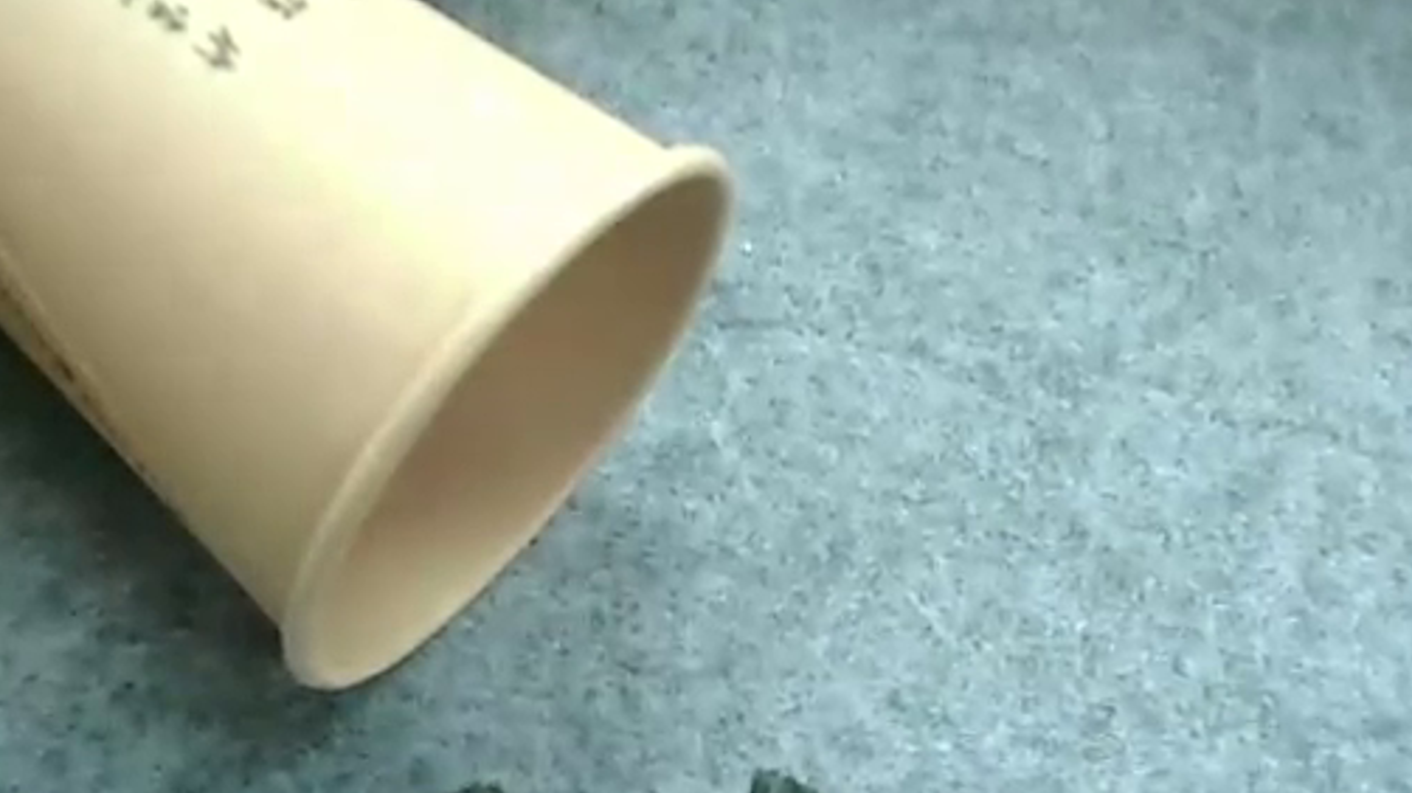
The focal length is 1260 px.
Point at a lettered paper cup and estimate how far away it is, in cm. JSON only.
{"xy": [350, 274], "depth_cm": 11.2}
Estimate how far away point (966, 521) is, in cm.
20.7
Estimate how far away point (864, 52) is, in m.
0.24
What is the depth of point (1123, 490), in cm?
21.8
